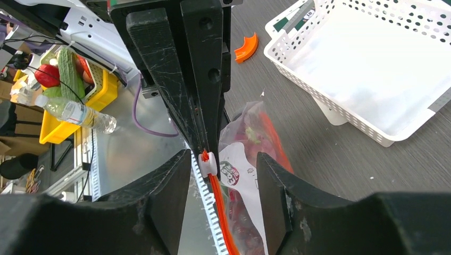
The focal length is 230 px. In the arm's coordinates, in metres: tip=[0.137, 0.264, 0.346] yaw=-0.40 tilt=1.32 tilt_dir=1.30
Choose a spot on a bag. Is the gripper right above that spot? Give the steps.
Bag: pixel (239, 176)
Where the gripper would land: (308, 200)
Gap right in the image ≈ -0.014 m
Gap up in the image ≈ -0.002 m
Image right, in the arm's axes = (cos(yaw), sin(yaw)) = (cos(-0.40), sin(-0.40)) = (0.921, -0.389)
Image up, in the arm's axes = (-sin(yaw), cos(yaw)) = (0.389, 0.921)
Move = gap right * image right + gap up * image up = -0.014 * (0.921, -0.389) + (-0.002) * (0.389, 0.921) = (-0.014, 0.004) m
New position = tip + move = (0.137, 0.264) + (-0.014, 0.004) = (0.123, 0.268) m
Distance to move = sqrt((-0.014)^2 + 0.004^2) = 0.015 m
Lined up (within 0.02 m)? 0.015 < 0.02, so yes
